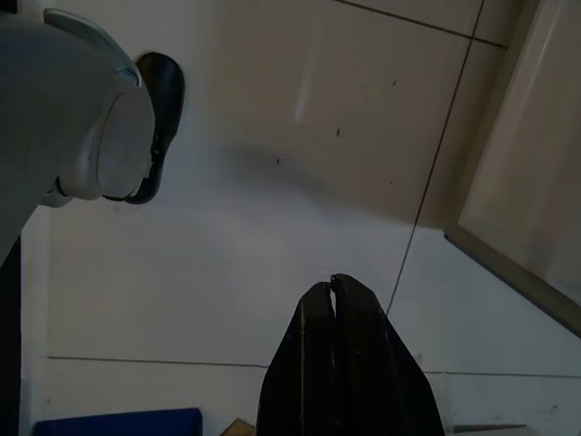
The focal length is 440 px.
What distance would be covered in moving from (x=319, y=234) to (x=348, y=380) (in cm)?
60.1

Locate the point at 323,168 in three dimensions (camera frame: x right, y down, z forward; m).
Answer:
(0.048, -0.071, 0.636)

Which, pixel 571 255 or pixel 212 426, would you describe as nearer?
pixel 571 255

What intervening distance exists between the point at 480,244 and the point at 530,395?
487 millimetres

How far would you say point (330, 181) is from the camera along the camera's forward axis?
644mm

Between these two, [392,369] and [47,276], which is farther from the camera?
[47,276]

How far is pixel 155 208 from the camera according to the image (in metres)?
0.624

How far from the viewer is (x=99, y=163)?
23.4 centimetres

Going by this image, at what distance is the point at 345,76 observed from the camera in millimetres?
596

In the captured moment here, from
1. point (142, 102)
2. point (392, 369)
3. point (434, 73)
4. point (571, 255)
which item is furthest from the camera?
point (434, 73)

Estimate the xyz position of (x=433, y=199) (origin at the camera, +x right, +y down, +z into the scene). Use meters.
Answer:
(0.220, -0.029, 0.675)

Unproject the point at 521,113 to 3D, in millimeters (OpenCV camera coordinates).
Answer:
(288, -130, 541)

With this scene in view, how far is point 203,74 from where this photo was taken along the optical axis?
0.562m

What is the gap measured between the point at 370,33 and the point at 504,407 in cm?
74.8

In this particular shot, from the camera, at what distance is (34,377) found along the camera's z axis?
673 millimetres

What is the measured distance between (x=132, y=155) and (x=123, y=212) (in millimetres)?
364

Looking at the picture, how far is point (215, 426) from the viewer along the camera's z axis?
2.506 feet

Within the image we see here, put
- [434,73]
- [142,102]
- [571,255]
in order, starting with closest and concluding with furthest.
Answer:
[142,102]
[571,255]
[434,73]

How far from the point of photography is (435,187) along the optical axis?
66.9 cm

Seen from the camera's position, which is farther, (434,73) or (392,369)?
(434,73)

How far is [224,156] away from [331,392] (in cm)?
56.2

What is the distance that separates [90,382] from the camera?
69.4 centimetres

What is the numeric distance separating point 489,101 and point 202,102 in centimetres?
40.8
